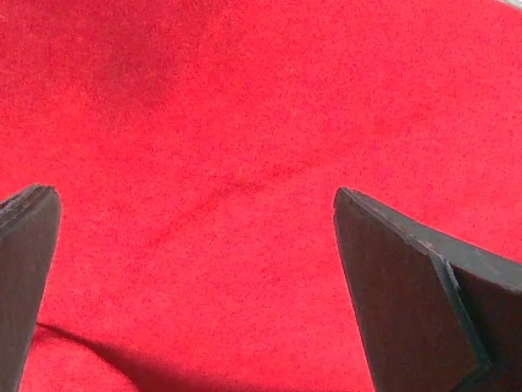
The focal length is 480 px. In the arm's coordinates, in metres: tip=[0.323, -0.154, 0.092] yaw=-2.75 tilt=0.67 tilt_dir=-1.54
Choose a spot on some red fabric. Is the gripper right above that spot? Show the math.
Red fabric: pixel (87, 20)
Where the gripper would land: (152, 138)
Gap right in the picture ~ -0.027 m
Gap up in the picture ~ 0.053 m
Picture right, in the arm's axes = (cos(yaw), sin(yaw)) = (cos(-2.75), sin(-2.75)) = (-0.924, -0.382)
Picture up, in the arm's axes = (-sin(yaw), cos(yaw)) = (0.382, -0.924)
Move = gap right * picture right + gap up * picture up = -0.027 * (-0.924, -0.382) + 0.053 * (0.382, -0.924) = (0.045, -0.039) m
Target = tip + move = (0.323, -0.154) + (0.045, -0.039) = (0.368, -0.193) m
Length of the move = sqrt(0.045**2 + (-0.039)**2) = 0.060 m
Lined up (within 0.02 m)? 0.060 >= 0.02, so no
